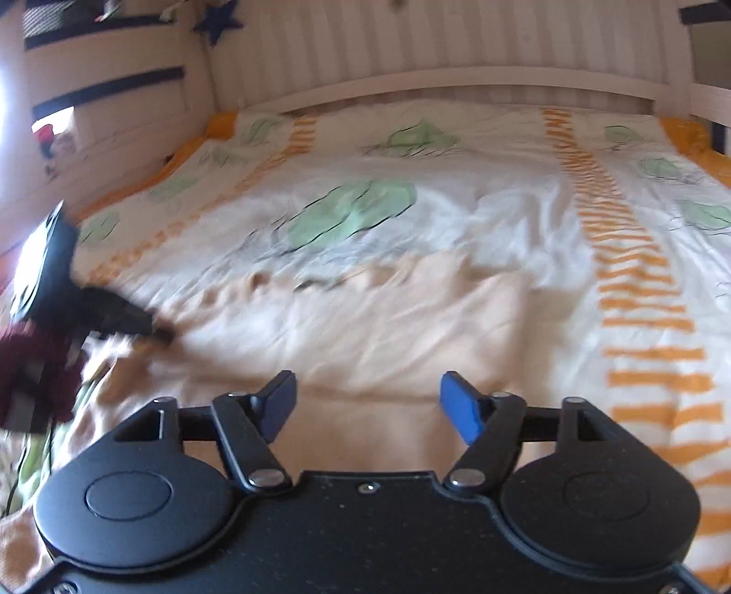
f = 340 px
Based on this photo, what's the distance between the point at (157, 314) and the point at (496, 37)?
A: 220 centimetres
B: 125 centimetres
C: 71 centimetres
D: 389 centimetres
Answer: B
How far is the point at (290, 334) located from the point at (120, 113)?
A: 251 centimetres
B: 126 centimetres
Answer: B
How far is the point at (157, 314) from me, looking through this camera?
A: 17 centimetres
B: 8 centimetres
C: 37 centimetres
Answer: C
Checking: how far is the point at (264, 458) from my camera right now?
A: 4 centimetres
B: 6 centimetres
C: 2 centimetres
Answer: B
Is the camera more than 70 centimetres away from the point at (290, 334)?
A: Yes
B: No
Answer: B
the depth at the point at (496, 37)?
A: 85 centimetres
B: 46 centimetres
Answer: A
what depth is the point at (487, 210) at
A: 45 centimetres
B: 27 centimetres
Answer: A
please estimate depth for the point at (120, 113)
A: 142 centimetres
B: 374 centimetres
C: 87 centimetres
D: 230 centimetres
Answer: C
